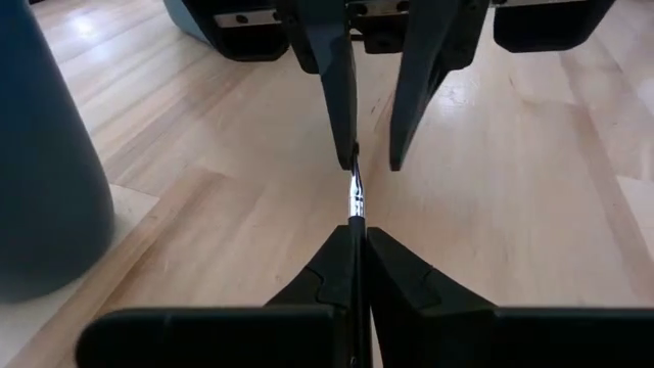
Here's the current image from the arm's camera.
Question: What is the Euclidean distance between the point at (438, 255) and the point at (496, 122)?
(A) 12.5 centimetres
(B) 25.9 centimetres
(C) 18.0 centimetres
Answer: (A) 12.5 centimetres

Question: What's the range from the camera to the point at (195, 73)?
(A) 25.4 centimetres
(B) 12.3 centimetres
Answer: (A) 25.4 centimetres

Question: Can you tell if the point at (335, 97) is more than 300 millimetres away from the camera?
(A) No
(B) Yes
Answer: (A) No

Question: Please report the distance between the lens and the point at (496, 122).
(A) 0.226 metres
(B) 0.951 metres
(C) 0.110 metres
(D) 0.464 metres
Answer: (A) 0.226 metres

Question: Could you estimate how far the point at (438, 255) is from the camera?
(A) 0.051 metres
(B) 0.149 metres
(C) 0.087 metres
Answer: (B) 0.149 metres

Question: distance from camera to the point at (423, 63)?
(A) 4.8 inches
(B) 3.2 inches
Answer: (A) 4.8 inches

